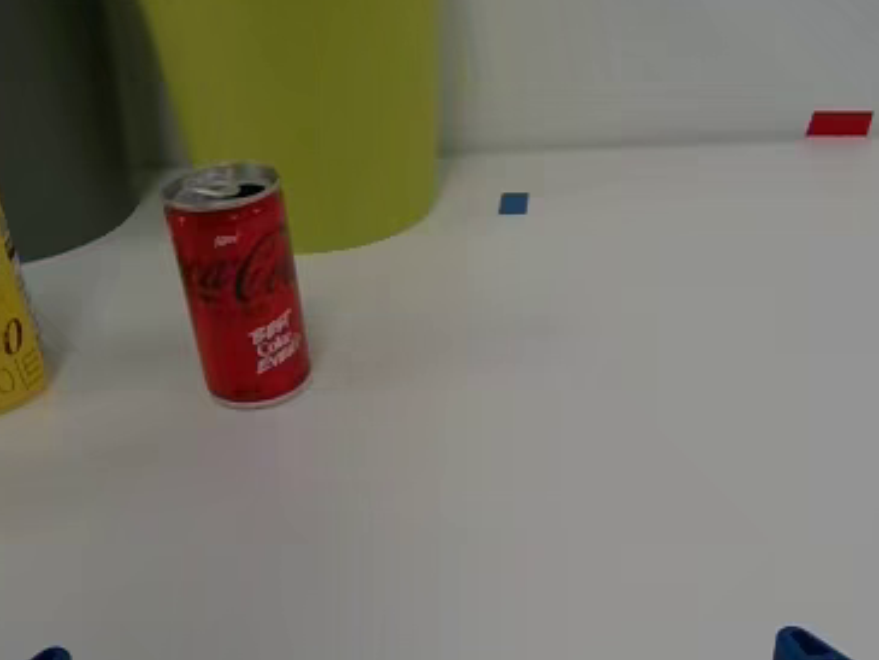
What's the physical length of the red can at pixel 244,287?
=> about 11.3 centimeters
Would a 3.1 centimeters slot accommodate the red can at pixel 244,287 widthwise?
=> no
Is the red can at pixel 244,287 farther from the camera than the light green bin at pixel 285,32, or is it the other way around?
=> the light green bin
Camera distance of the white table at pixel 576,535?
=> about 36.0 centimeters
